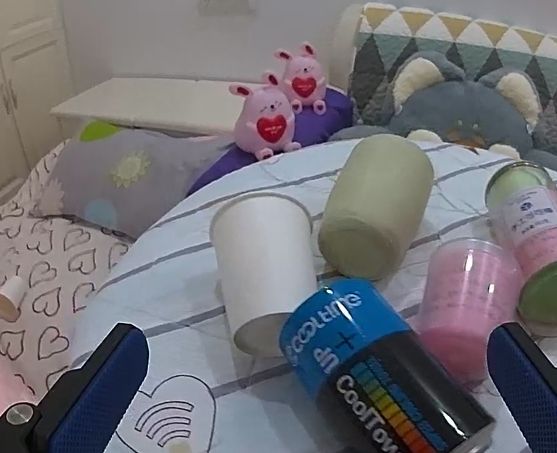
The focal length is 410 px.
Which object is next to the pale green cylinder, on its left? A white cup-like cylinder is on its left.
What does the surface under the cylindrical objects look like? It is a white surface with grey lines on it.
The white paper cup near (261, 270) further away than the surface at (223, 48)? True or false? false
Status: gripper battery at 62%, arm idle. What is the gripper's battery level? The gripper's battery is at 62%.
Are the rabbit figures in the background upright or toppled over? The rabbit figures are upright.
